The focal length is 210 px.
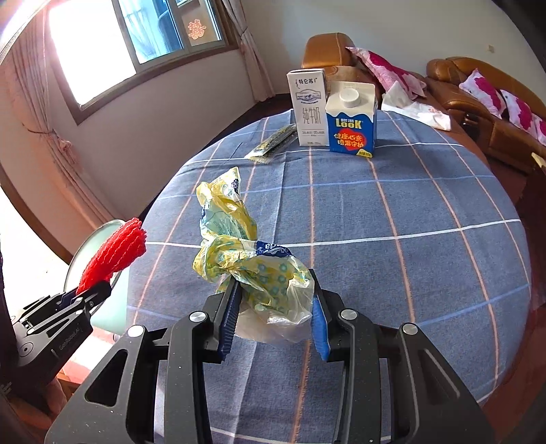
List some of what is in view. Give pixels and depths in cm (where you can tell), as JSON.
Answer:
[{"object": "blue gable-top carton", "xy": [351, 122], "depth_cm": 26.6}, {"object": "crumpled yellow-and-clear plastic bag", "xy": [245, 260]}, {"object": "tall white milk carton", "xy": [308, 108], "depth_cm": 29.1}, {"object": "flat dark-and-yellow sachet", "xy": [273, 143], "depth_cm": 33.7}]

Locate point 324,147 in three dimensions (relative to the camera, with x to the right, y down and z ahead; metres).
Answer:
(0.092, -0.130, 0.333)

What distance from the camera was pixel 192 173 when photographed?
34.9 centimetres

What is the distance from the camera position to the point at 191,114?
4.853ft

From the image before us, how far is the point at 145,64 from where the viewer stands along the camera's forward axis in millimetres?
988

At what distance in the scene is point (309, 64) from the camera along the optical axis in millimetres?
985

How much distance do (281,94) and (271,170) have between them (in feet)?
8.356

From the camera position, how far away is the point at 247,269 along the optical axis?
0.108 m

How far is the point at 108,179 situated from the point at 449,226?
4.740 feet

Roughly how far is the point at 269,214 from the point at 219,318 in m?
0.186

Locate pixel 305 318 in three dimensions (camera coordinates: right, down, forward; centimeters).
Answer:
(1.7, 4.6, 9.5)

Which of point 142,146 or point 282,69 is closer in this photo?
point 142,146

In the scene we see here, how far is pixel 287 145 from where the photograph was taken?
350 millimetres

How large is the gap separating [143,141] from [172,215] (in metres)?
1.237

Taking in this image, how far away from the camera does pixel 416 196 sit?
21.8 centimetres

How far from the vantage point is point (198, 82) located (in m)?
1.428

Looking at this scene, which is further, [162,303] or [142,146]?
[142,146]

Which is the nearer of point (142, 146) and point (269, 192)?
point (269, 192)
